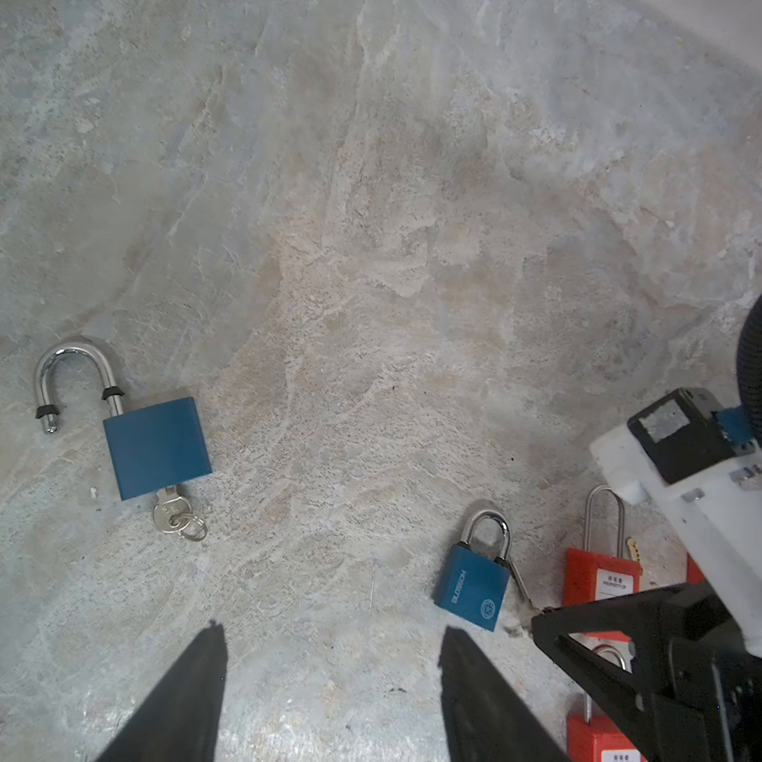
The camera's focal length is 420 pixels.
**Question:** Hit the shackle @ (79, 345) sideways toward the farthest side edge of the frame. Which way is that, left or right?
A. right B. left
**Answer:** A. right

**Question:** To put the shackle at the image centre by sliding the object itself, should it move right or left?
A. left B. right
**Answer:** B. right

